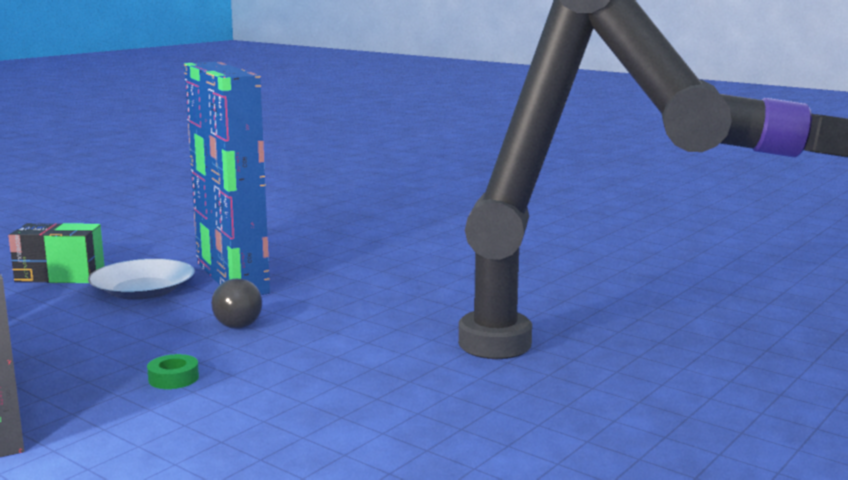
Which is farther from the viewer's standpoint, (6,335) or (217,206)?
(217,206)

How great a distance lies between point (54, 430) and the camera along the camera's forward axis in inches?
40.68

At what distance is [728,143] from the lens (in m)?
1.10

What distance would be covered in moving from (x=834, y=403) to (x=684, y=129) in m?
0.35

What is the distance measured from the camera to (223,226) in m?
1.42

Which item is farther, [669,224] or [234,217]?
[669,224]

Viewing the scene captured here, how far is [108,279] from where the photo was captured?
1.47 m

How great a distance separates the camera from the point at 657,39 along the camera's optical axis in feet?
3.55

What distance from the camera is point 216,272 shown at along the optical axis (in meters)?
1.49

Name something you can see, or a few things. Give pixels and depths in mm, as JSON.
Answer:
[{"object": "ball", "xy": [236, 303], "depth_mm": 1275}]

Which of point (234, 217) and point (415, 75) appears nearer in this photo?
point (234, 217)

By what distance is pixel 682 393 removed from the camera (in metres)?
1.12

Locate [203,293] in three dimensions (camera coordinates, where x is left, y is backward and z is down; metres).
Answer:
(0.323, -1.445, 0.078)

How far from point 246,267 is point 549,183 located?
901mm

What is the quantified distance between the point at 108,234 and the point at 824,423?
1.22 meters

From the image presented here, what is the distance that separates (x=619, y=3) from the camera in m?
1.08

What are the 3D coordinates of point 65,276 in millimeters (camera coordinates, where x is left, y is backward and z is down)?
(540, -1486, 55)

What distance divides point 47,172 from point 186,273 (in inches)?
36.06
